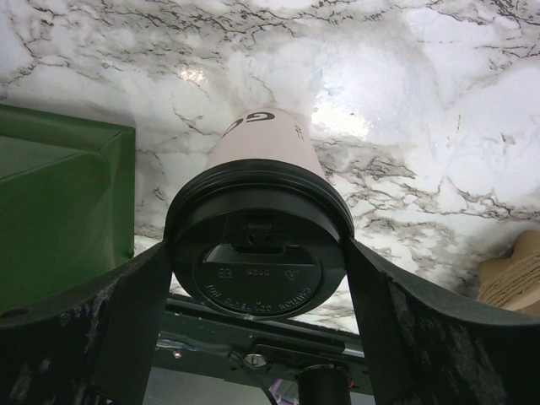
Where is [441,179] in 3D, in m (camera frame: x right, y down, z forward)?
(0.133, -0.020, 0.258)

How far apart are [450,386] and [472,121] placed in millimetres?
217

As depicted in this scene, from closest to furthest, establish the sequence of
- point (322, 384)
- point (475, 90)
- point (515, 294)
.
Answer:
point (475, 90)
point (515, 294)
point (322, 384)

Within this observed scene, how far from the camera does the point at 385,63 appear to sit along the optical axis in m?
0.208

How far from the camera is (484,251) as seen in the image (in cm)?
30.3

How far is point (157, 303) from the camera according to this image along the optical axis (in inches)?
4.82

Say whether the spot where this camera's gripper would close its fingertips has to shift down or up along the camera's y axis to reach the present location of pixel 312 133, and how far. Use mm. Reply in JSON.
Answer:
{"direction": "up", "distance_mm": 70}

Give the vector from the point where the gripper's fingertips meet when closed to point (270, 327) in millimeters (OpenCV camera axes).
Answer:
(4, 127, 244)

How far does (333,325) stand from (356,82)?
272 millimetres

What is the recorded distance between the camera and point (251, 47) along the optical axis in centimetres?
20.4

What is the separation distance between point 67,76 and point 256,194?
0.180 m

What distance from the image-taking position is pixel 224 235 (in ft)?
0.410

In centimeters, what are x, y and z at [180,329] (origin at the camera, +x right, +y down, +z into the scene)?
(-10.8, 14.8, 38.9)

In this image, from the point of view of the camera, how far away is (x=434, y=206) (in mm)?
274

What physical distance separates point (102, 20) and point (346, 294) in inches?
12.12

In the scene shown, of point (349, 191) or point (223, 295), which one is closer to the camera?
point (223, 295)

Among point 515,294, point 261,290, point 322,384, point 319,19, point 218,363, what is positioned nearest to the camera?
point 261,290

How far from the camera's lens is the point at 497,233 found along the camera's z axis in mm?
290

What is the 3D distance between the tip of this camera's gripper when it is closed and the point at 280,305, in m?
0.028

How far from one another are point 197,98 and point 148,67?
3.6cm

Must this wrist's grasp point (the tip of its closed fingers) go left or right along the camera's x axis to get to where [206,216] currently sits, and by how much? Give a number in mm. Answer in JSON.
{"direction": "left", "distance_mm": 18}

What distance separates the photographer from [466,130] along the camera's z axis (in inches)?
9.19

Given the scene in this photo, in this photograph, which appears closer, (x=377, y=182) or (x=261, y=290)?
(x=261, y=290)

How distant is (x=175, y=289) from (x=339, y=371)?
0.227m

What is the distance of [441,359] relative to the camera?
0.064 metres

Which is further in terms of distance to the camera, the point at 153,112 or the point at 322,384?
the point at 322,384

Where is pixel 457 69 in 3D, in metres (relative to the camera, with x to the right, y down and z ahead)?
(0.118, -0.086, 0.209)
